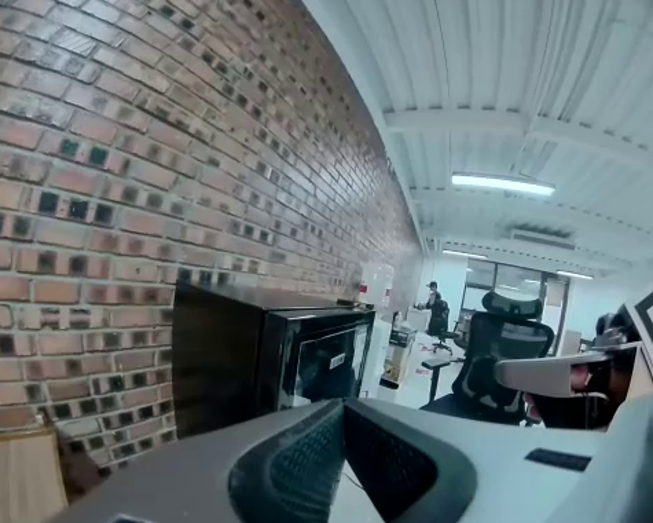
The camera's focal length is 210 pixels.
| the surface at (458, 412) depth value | 81.8 cm |
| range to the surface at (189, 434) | 39.4 cm |
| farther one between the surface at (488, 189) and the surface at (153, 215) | The surface at (488, 189) |
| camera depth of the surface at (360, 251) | 164.8 cm |
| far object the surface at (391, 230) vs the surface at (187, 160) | The surface at (391, 230) |
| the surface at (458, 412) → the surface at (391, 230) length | 194.1 cm |
